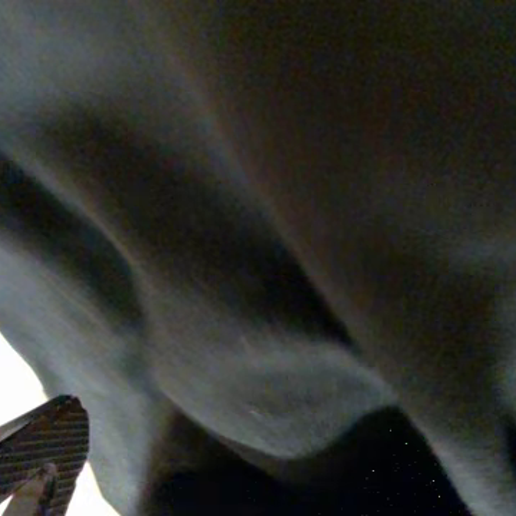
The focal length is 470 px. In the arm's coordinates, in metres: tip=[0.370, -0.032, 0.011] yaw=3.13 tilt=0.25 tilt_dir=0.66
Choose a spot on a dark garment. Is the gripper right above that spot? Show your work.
Dark garment: at (331, 230)
Spot straight below the gripper: (318, 386)
Offset right in the image ≈ 0.002 m
Offset up in the image ≈ 0.041 m
Image right, in the arm's axes = (cos(yaw), sin(yaw)) = (cos(3.13), sin(3.13)) = (-1.000, 0.012)
Image up, in the arm's axes = (-sin(yaw), cos(yaw)) = (-0.012, -1.000)
Move = offset right · image right + offset up · image up = 0.002 · (-1.000, 0.012) + 0.041 · (-0.012, -1.000) = (-0.002, -0.041) m
New position = tip + move = (0.370, -0.032) + (-0.002, -0.041) = (0.368, -0.073) m
Distance to move = √((-0.002)² + (-0.041)²) = 0.041 m
Lined up (within 0.02 m)? 0.041 ≥ 0.02, so no
